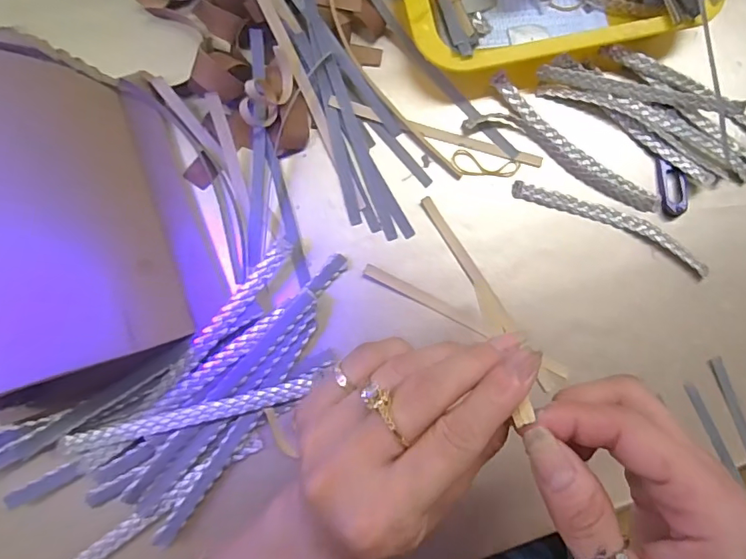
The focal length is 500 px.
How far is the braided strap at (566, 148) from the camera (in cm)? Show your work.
Opposite edges: (492, 82), (654, 212)
Real span: about 16.7 cm
Span in the image = sqrt((654 - 492)^2 + (212 - 82)^2) = 208 px
Depth = focal length * real span / span in the image = 500 * 16.7 / 208 = 40.1 cm
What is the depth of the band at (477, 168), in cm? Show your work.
Opposite edges: (450, 158), (515, 174)
Real span: about 5.4 cm
Span in the image = sqrt((515 - 450)^2 + (174 - 158)^2) = 67 px
Depth = focal length * real span / span in the image = 500 * 5.4 / 67 = 40.3 cm
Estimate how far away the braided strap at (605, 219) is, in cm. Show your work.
Opposite edges: (512, 184), (708, 270)
Real span: about 17.2 cm
Span in the image = sqrt((708 - 512)^2 + (270 - 184)^2) = 214 px
Depth = focal length * real span / span in the image = 500 * 17.2 / 214 = 40.2 cm
